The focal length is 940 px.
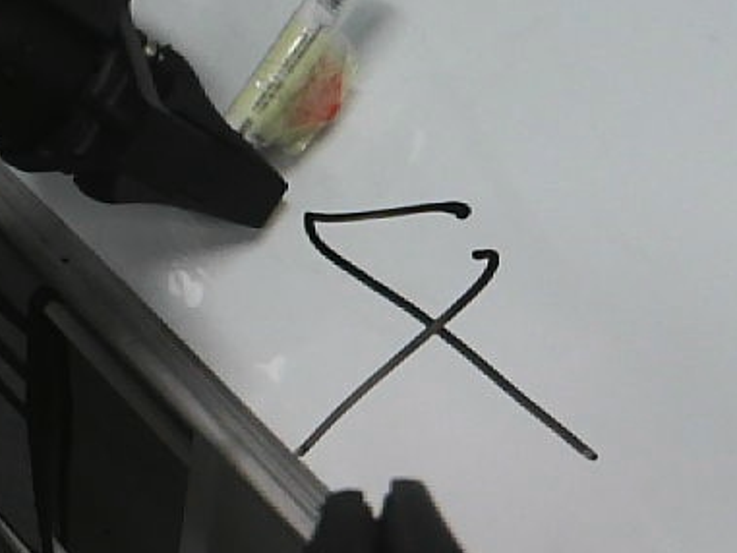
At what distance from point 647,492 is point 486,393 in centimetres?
6.0

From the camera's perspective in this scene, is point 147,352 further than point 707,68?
Yes

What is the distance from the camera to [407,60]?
1.201 feet

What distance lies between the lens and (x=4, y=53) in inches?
10.88

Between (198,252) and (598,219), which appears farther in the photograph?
(198,252)

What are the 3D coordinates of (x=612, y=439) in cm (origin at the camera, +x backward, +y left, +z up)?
(-30.0, -7.8, -5.2)

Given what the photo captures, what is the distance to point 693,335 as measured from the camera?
299mm

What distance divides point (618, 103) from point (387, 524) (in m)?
0.26

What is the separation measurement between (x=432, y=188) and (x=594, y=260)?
66 mm

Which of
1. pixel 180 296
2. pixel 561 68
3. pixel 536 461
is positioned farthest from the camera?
pixel 180 296

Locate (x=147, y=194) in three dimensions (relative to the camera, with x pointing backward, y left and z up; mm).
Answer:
(-332, 77, 29)

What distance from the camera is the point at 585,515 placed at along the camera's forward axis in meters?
0.30

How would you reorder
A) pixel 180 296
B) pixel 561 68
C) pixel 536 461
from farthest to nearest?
pixel 180 296
pixel 561 68
pixel 536 461

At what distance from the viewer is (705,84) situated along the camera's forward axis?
1.050 feet

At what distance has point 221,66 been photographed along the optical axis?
0.40 metres

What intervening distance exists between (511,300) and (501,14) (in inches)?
4.36

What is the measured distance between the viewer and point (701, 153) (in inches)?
12.37

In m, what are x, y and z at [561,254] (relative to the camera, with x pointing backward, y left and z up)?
(-0.322, -0.066, 0.008)

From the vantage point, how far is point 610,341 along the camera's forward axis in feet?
1.01

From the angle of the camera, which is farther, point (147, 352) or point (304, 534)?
point (147, 352)

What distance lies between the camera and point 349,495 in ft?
0.36

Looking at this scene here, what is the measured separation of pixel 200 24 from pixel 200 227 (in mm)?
92
